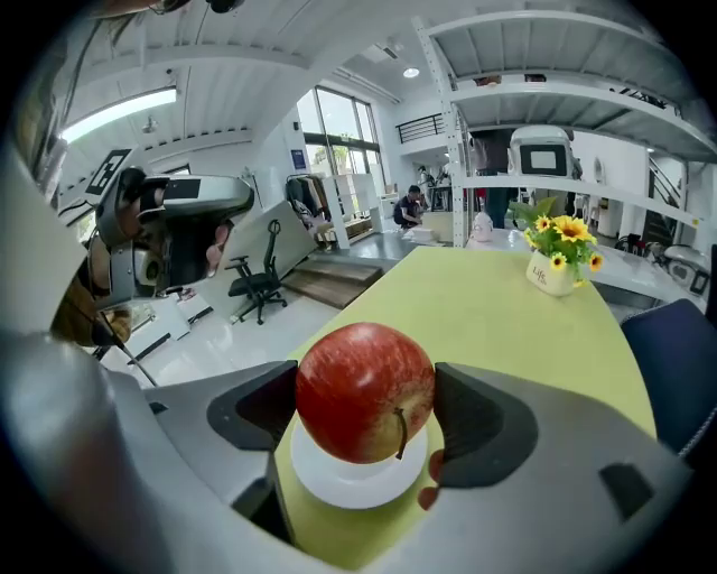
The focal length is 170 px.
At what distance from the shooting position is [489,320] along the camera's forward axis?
0.893 feet

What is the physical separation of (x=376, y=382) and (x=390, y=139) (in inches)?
295.91

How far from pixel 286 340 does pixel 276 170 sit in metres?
3.203

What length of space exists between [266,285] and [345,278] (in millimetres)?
975

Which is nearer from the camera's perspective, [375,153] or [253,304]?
[253,304]

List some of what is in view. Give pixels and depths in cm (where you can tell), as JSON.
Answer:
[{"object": "small white plate", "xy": [356, 479]}, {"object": "red apple", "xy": [364, 394], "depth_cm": 5.8}]

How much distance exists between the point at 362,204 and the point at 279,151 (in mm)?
2122

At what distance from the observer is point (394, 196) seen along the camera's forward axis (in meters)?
5.299

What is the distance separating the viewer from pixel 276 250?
2.530 meters

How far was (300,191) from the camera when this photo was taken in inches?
118.19

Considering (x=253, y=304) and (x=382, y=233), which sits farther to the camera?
(x=382, y=233)

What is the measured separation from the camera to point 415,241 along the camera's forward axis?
2358mm

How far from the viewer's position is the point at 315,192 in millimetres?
3173

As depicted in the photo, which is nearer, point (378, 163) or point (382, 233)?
point (382, 233)

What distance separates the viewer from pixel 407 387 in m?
0.063

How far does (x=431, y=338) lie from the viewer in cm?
27.2

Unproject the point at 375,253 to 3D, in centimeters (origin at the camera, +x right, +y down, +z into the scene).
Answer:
(13.2, -37.0, 225.9)

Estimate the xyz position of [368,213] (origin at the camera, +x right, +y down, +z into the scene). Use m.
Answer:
(0.040, -1.429, 3.413)
